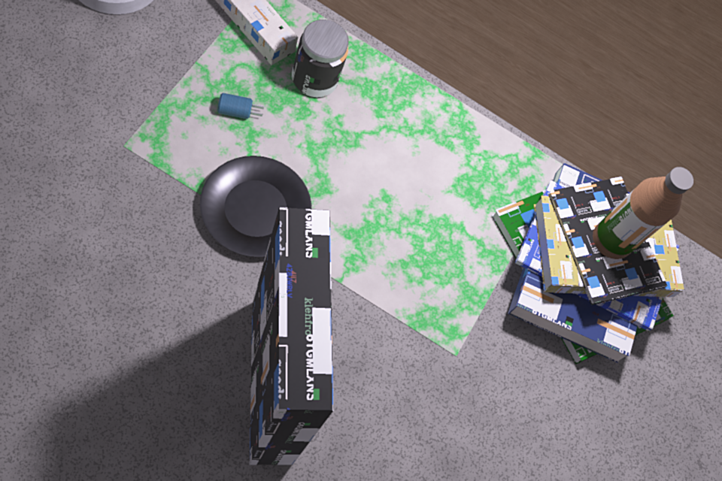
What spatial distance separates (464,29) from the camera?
2613mm

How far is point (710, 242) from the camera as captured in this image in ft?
8.178

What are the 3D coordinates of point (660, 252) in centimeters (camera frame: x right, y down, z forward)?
(42.0, 1.7, 129.0)

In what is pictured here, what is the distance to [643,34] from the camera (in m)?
2.741

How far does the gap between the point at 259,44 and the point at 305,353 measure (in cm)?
63.5

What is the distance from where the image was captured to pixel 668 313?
134.1cm

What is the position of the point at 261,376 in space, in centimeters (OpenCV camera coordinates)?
(-11.5, 15.7, 106.4)

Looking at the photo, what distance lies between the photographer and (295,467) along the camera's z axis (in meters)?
1.167

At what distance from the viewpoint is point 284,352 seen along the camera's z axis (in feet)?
2.982

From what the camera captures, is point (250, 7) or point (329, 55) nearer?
point (329, 55)

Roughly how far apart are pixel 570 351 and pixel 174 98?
2.217 feet

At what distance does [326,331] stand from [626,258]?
0.527m

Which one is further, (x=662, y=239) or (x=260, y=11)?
(x=260, y=11)

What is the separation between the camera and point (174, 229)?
126.1cm

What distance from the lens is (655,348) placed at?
1.338 m

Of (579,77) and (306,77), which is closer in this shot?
(306,77)

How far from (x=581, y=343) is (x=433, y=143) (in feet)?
1.218
